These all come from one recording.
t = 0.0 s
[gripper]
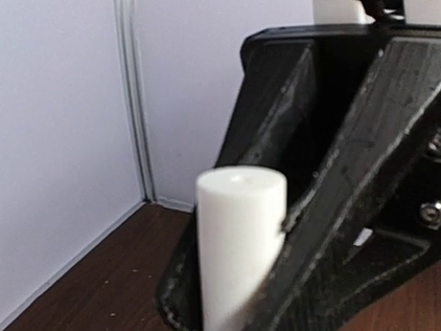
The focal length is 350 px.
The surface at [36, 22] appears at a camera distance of 0.554 m.
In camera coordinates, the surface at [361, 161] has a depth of 0.061 m.
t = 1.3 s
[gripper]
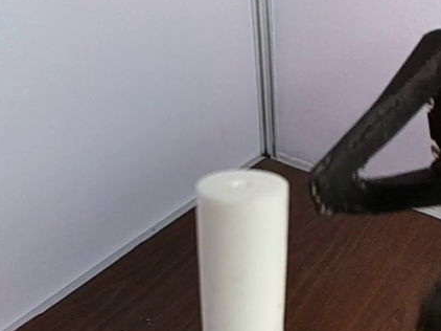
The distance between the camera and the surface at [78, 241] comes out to 0.548 m.
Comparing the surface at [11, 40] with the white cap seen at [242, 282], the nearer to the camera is the white cap seen at [242, 282].
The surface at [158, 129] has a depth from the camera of 0.623 m.
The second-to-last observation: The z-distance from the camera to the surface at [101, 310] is 0.540 m.
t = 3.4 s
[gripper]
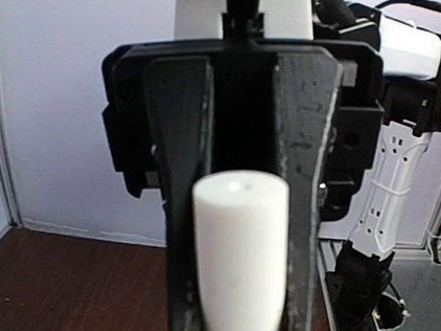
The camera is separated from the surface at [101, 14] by 0.609 m.
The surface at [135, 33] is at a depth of 0.619 m.
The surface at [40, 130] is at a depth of 0.707 m.
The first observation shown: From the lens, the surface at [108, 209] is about 0.785 m away.
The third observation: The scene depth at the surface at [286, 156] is 0.076 m.
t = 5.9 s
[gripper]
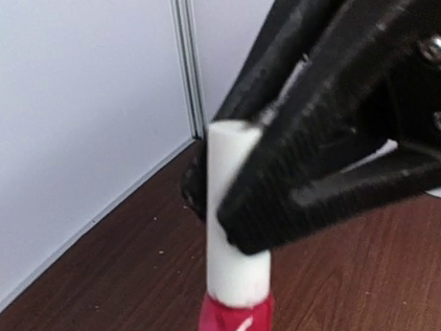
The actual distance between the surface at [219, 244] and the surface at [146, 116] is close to 0.691 m.
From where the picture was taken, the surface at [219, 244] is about 0.080 m away.
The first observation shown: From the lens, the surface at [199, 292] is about 0.068 m away.
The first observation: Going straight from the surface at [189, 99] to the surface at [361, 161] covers 0.725 m.
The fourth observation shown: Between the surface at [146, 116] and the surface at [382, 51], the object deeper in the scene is the surface at [146, 116].
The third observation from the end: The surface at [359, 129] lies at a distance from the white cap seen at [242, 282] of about 0.067 m.
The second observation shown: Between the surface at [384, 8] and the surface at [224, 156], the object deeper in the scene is the surface at [224, 156].
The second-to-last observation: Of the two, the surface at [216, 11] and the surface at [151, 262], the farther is the surface at [151, 262].
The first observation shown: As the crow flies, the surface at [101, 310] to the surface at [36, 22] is 0.523 m.
